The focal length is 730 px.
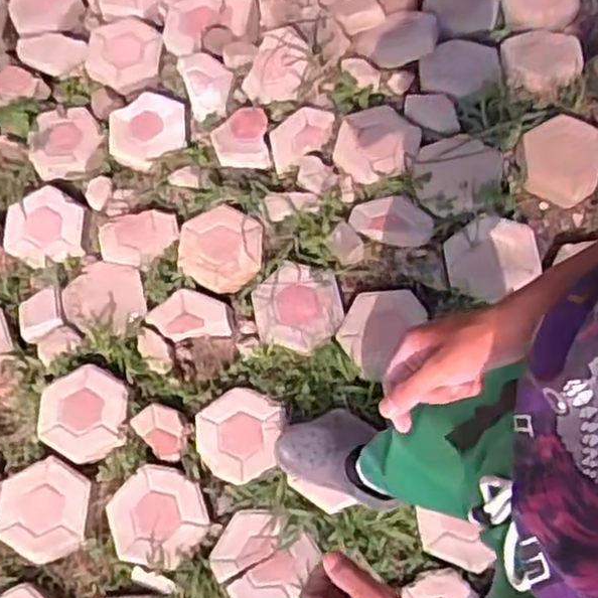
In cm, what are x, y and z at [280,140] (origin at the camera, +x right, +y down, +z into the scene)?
(-4.7, -39.5, 183.5)

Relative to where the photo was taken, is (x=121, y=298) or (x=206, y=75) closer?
(x=121, y=298)

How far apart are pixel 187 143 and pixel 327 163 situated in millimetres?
371

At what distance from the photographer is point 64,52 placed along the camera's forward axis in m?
2.033

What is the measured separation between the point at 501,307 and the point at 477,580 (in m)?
1.016

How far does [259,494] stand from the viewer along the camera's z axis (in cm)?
152.1

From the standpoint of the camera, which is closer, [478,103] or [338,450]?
[338,450]

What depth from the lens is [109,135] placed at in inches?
75.49

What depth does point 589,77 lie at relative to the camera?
1852 mm

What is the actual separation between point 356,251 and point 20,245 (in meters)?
0.834

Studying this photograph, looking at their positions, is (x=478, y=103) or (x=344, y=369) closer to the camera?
(x=344, y=369)

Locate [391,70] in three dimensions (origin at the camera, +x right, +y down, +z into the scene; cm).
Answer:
(23.7, -58.7, 190.6)

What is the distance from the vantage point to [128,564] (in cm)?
149.1

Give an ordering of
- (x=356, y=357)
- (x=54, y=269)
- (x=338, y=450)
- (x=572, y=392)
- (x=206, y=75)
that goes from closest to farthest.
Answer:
(x=572, y=392)
(x=338, y=450)
(x=356, y=357)
(x=54, y=269)
(x=206, y=75)

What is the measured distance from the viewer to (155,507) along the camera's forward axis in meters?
1.513

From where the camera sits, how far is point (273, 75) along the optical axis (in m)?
1.893

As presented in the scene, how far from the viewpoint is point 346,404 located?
5.169ft

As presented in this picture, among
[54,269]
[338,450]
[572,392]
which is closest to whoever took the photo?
[572,392]

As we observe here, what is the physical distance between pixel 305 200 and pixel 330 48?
0.441 meters

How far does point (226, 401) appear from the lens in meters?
1.600

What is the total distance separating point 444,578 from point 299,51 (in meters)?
1.311

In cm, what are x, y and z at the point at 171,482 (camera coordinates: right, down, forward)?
(-26.9, 38.9, 153.4)

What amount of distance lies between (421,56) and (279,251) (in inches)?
25.78
